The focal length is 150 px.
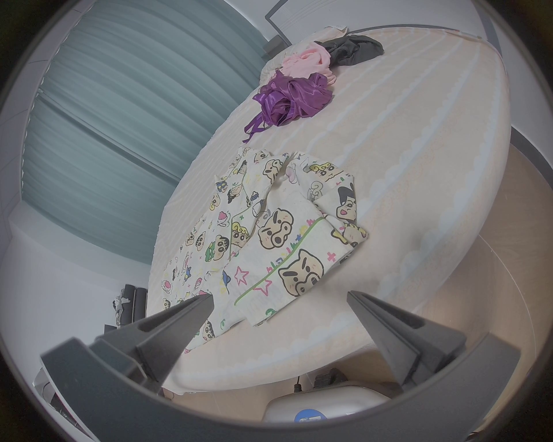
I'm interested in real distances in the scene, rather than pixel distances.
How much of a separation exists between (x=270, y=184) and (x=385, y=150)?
17.9 cm

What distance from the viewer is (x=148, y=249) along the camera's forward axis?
1769mm

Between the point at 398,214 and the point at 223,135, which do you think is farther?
the point at 223,135

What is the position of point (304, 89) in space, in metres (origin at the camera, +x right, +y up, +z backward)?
(0.062, 0.288, -0.257)

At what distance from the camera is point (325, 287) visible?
14.3cm

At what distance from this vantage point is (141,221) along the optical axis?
1496 mm

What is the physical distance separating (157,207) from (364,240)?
2.05 m

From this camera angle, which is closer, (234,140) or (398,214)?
(398,214)

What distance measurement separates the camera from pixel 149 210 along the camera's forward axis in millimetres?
1474

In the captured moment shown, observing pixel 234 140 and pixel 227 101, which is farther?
pixel 227 101

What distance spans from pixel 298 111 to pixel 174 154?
152.4 centimetres

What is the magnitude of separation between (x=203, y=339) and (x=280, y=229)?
9.92 inches

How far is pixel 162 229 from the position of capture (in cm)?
92.3

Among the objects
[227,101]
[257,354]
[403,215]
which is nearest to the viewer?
[403,215]

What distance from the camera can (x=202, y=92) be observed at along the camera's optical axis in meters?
1.03

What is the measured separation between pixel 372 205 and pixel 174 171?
1789 millimetres

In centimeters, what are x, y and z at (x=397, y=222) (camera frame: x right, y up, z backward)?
(12.0, -0.2, -12.2)

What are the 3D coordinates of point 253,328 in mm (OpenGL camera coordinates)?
(-30, -143, -171)

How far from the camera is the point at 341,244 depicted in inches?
4.59

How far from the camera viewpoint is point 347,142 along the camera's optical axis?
19.9 cm

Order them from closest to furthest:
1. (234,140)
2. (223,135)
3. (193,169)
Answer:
(234,140) → (223,135) → (193,169)

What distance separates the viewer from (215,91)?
1.07 metres

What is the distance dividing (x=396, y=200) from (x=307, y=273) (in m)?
0.12
